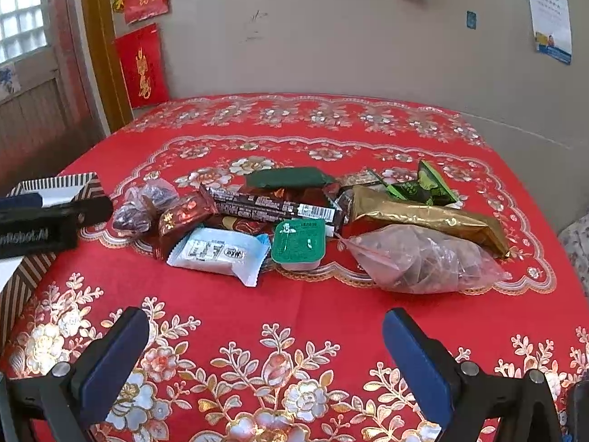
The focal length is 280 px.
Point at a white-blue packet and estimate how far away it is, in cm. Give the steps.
Position in the image: (219, 255)
Edges: (212, 273), (224, 229)
Apparent span = sqrt((224 - 212)^2 + (273 - 229)^2) = 46 px
True span ≈ 3.8 cm
Depth = focal length * true span / apparent span = 280 * 3.8 / 46 = 23.1 cm
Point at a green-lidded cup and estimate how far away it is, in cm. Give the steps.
Position in the image: (298, 241)
Edges: (271, 244), (325, 244)
Apparent span = 325 - 271 = 54 px
True span ≈ 4.5 cm
Depth = focal length * true span / apparent span = 280 * 4.5 / 54 = 23.3 cm
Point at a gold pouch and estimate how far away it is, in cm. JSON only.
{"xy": [427, 216], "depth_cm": 22.4}
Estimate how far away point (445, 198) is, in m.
0.251
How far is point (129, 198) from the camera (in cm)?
27.0
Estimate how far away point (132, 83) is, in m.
0.742
